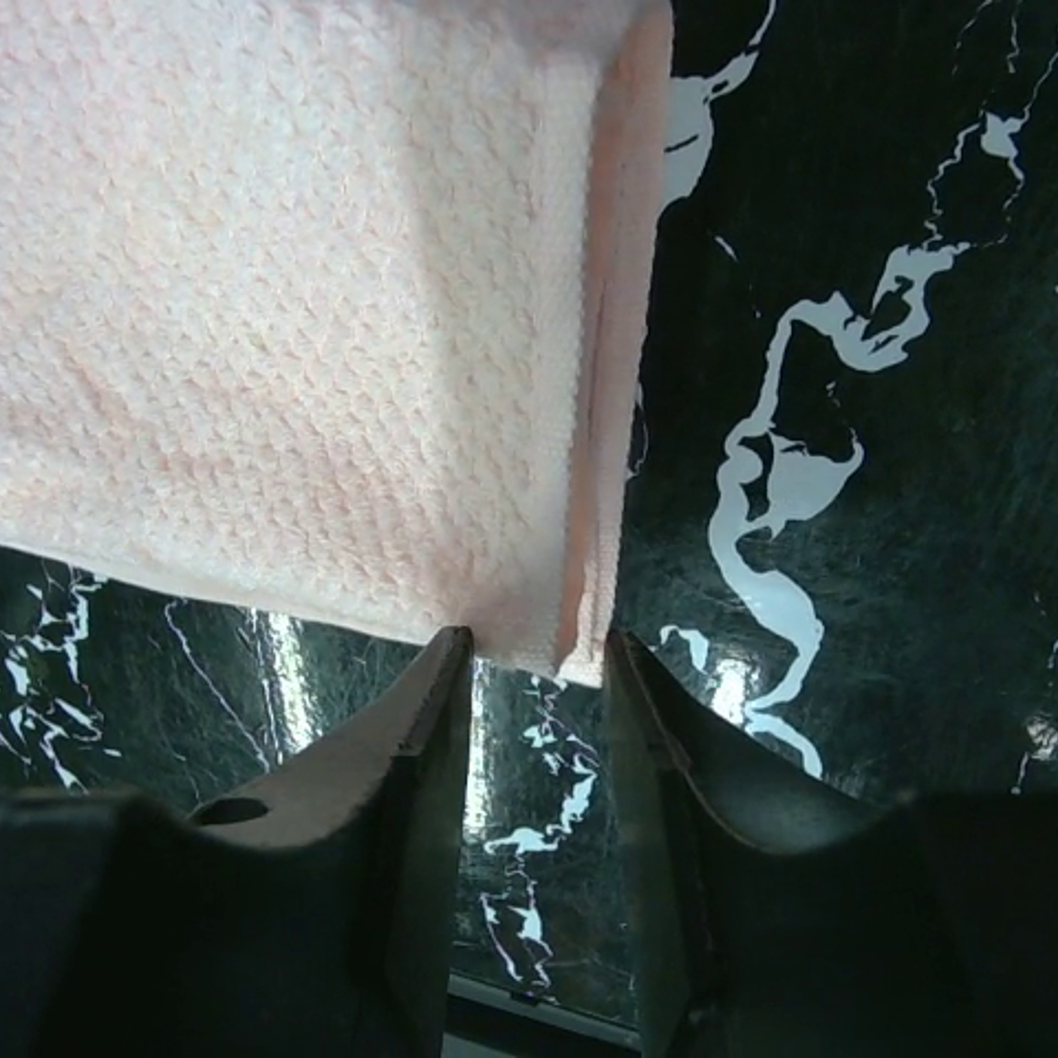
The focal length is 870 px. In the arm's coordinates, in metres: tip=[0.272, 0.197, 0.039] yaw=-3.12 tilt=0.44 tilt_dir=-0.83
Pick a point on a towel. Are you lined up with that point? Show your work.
Towel: pixel (241, 303)
Spot straight below the gripper: (548, 627)
Offset right in the image ≈ -0.054 m
Offset up in the image ≈ 0.053 m
Image right, in the arm's axes = (cos(yaw), sin(yaw)) = (cos(-3.12), sin(-3.12)) = (-1.000, -0.022)
Image up, in the arm's axes = (-sin(yaw), cos(yaw)) = (0.022, -1.000)
Move = offset right * image right + offset up * image up = -0.054 * (-1.000, -0.022) + 0.053 * (0.022, -1.000) = (0.055, -0.052) m
New position = tip + move = (0.272, 0.197) + (0.055, -0.052) = (0.327, 0.145) m
Length of the move = sqrt(0.055^2 + (-0.052)^2) = 0.076 m
Lined up (within 0.02 m)? 0.076 >= 0.02, so no
